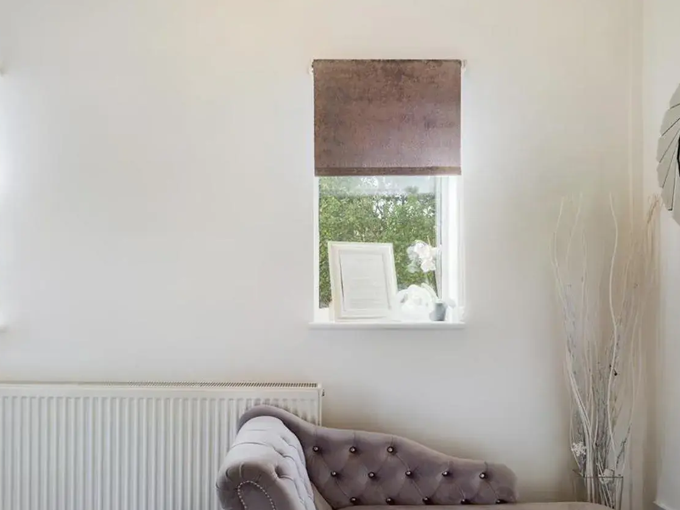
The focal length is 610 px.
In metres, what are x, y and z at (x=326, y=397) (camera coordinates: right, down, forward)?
(-0.06, 0.58, 2.47)

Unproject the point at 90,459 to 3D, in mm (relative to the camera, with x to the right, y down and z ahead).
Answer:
(-966, 793, 2313)

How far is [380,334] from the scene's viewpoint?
97.8 inches

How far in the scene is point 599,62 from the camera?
8.35 feet

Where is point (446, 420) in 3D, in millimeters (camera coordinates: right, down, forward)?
(435, 678, 2482)

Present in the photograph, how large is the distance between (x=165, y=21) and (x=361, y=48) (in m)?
0.80

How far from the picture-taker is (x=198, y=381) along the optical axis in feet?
8.02

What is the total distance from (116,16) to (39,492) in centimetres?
191

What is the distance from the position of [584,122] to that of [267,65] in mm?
1308

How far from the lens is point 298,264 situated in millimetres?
2487

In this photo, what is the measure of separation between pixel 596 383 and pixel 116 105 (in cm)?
222

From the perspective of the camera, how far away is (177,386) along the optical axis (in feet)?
7.68

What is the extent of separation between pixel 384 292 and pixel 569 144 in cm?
96

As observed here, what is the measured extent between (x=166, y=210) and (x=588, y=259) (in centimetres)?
172

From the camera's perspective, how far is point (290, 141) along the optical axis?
8.20ft

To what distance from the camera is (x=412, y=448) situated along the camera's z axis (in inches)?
91.1

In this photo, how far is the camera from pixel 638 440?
2.49 meters

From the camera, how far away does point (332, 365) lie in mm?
2480
